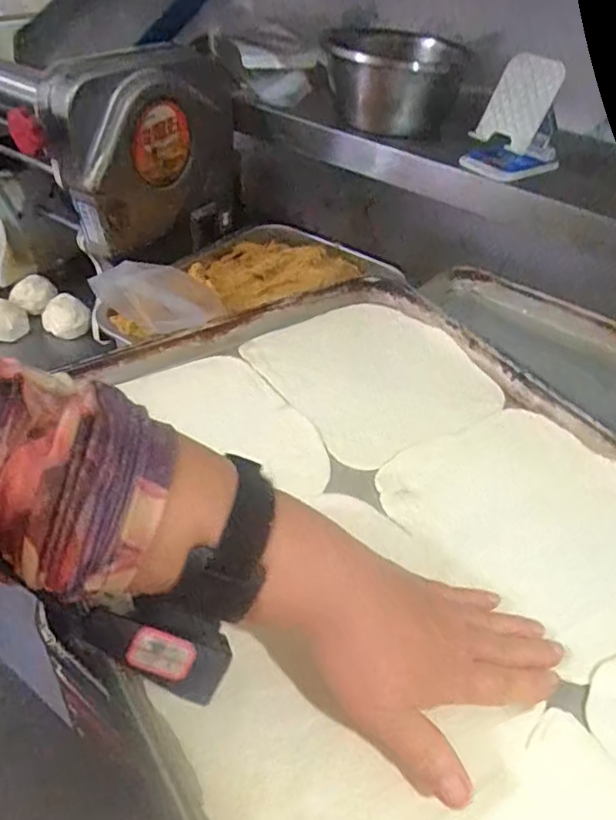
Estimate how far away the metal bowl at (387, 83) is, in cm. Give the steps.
Edges: (324, 53), (470, 53)
Physical size ≈ 19.5 cm
Size in pixels = 470 − 324 = 146 px
Focal length ≈ 590 px
Depth = focal length × physical size / size in pixels = 590 × 19.5 / 146 = 78.8 cm
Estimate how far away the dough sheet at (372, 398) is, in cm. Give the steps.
Edges: (239, 348), (503, 404)
Physical size ≈ 24.8 cm
Size in pixels = √((503 − 239)² + (404 − 348)²) = 270 px
Depth = focal length × physical size / size in pixels = 590 × 24.8 / 270 = 54.2 cm
